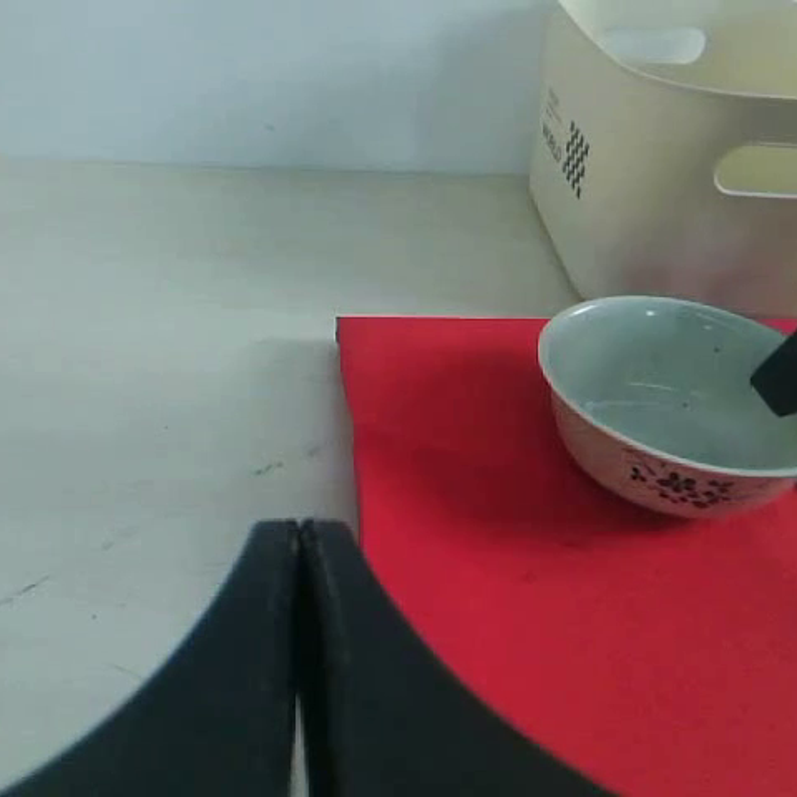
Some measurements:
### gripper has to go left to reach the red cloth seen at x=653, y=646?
No

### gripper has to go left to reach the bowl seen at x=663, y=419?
No

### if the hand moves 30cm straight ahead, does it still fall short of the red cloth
No

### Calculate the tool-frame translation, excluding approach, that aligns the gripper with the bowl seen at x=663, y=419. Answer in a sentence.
It's 17.3cm to the right and 9.1cm down.

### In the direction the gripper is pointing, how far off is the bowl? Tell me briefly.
Roughly 25.7cm ahead of the tips.

